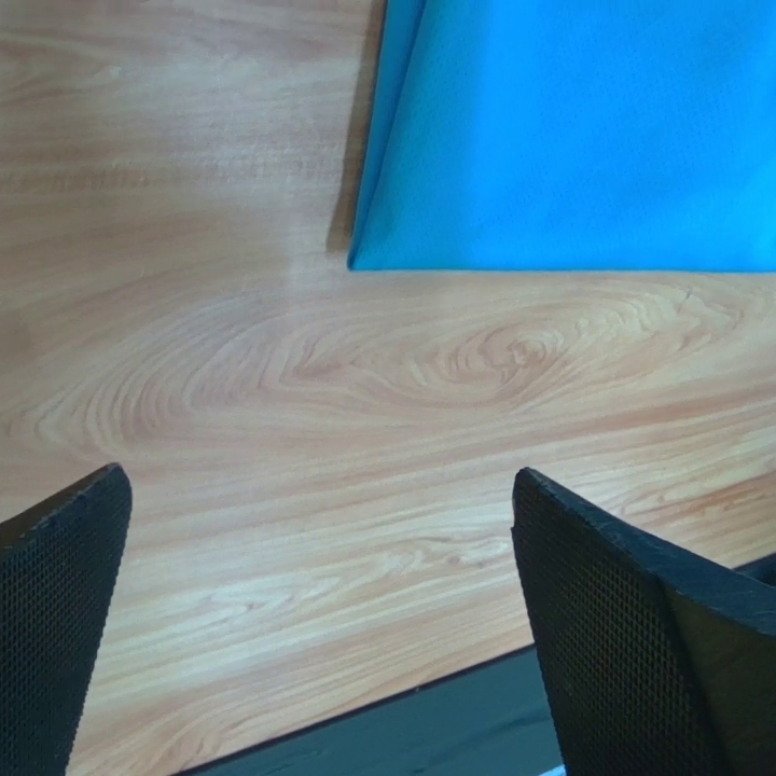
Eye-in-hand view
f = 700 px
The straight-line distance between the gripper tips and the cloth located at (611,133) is 127 millimeters.
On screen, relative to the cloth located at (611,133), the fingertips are lower.
